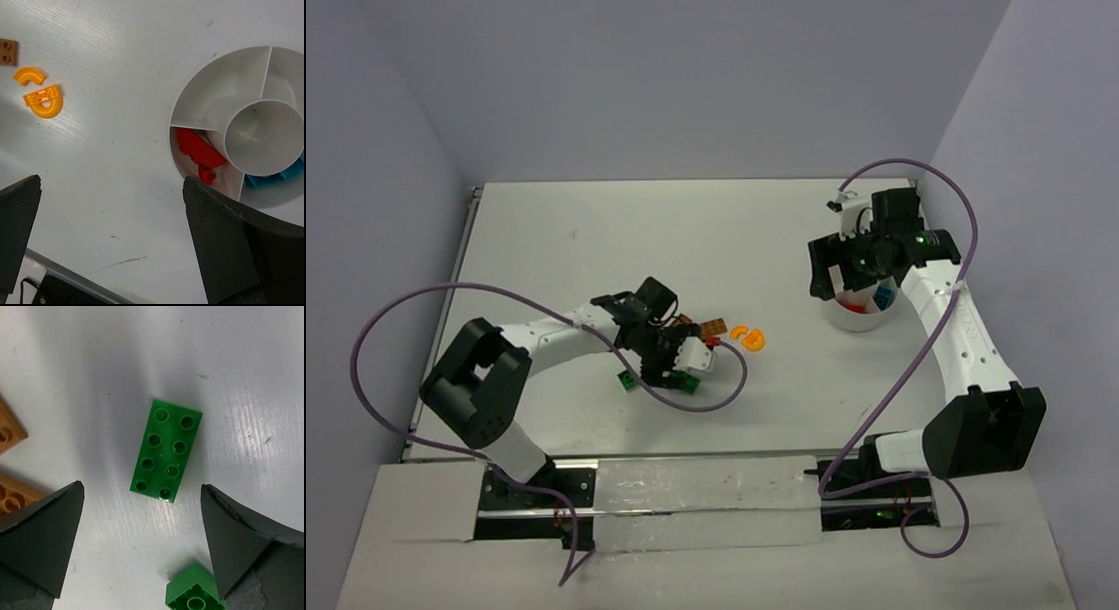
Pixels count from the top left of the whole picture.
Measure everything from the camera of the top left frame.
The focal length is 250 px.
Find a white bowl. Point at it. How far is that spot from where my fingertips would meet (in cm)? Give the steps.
Where the fingertips would meet: at (110, 181), depth ≈ 14.9 cm
White bowl: at (215, 94), depth ≈ 28.0 cm
Forward = object depth - fingertip depth = 28.0 - 14.9 = 13.1 cm
Right of the fingertips ≈ 11.4 cm
Down from the fingertips ≈ -8.2 cm
Straight-line distance = √(forward² + right² + down²) = √(13.1² + 11.4² + (-8.2)²) = 19.2 cm
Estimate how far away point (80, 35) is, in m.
0.310
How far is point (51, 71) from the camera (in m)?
0.326
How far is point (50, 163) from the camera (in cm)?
35.7
